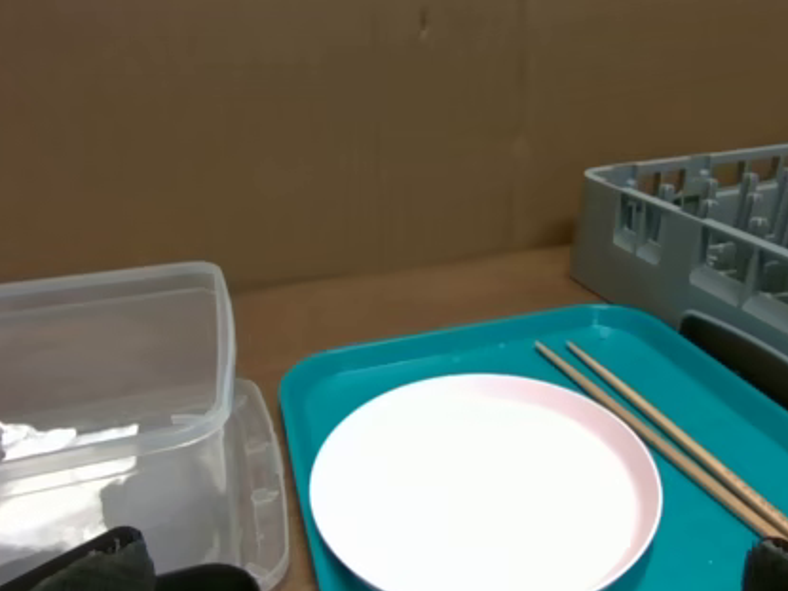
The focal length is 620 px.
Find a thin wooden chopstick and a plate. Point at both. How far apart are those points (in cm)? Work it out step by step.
Thin wooden chopstick: at (699, 453), depth ~ 36.9 cm
Plate: at (488, 493), depth ~ 34.5 cm
Offset in the image plane ~ 12.9 cm
Depth offset = 36.9 - 34.5 = 2.4 cm
Distance = sqrt(offset in the image plane**2 + depth offset**2) = sqrt(12.9**2 + 2.4**2) = 13.1 cm
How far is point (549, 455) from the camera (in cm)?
37.1
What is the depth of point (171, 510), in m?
0.25
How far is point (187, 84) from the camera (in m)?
0.50
